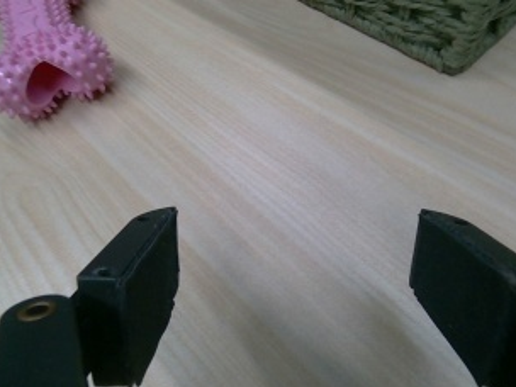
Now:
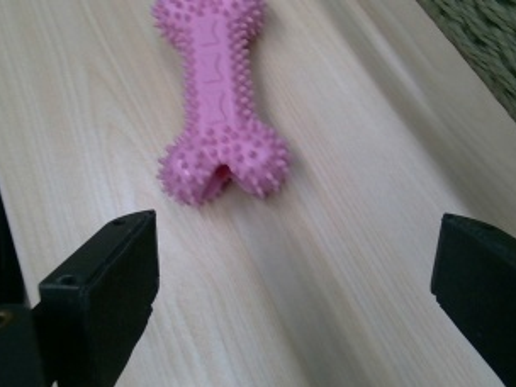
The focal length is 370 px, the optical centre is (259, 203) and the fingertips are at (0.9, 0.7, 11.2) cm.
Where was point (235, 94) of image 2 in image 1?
[46, 12]
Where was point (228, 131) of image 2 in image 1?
[42, 36]
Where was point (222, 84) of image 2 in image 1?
[35, 12]
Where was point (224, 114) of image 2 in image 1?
[38, 27]
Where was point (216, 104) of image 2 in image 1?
[29, 22]
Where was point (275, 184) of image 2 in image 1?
[101, 79]
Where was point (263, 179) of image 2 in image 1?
[88, 71]
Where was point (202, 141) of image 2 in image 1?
[18, 47]
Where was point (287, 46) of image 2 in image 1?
[108, 3]
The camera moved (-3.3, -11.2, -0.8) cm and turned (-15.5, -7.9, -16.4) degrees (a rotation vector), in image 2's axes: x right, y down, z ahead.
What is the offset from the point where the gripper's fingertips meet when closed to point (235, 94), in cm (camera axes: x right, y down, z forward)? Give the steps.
Same point in image 1: (46, 12)
Lens distortion: small
With the camera's turn undone = (46, 12) rotated by (15.5, 7.9, 16.4) degrees = (156, -178)
Parallax in y = -178 - 94 = -272 px
Pixels from centre = -178 - 203 = -381 px
Depth = (focal length * move down - pixels from centre * move ahead) / parallax = (370 * (-11.2) - (-381) * (-0.8)) / (-272) = (-4144 - 304.8) / (-272) = -4448.8 / (-272) = 16.4 cm
Right of the camera = (x - centre x) * depth / focal length = (235 - 259) * 16.4 / 370 = -1.1 cm
Down from the camera = (y - centre y) * depth / focal length = (94 - 203) * 16.4 / 370 = -4.8 cm
From the fingertips = (right, down, depth) - fingertips = (-1.1, -4.8, 16.4) - (0.9, 0.7, 11.2) = (-2.0, -5.5, 5.2) cm
Is that point where the fingertips would close? no
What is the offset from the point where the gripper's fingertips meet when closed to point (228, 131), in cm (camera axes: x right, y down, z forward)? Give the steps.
Same point in image 1: (42, 36)
Lens distortion: small
With the camera's turn undone = (42, 36) rotated by (15.5, 7.9, 16.4) degrees = (147, -146)
Parallax in y = -146 - 131 = -277 px
Pixels from centre = -146 - 203 = -349 px
Depth = (focal length * move down - pixels from centre * move ahead) / parallax = (370 * (-11.2) - (-349) * (-0.8)) / (-277) = (-4144 - 279.2) / (-277) = -4423.2 / (-277) = 16.0 cm
Right of the camera = (x - centre x) * depth / focal length = (228 - 259) * 16.0 / 370 = -1.3 cm
Down from the camera = (y - centre y) * depth / focal length = (131 - 203) * 16.0 / 370 = -3.1 cm
From the fingertips = (right, down, depth) - fingertips = (-1.3, -3.1, 16.0) - (0.9, 0.7, 11.2) = (-2.2, -3.8, 4.8) cm
Is that point where the fingertips would close? no
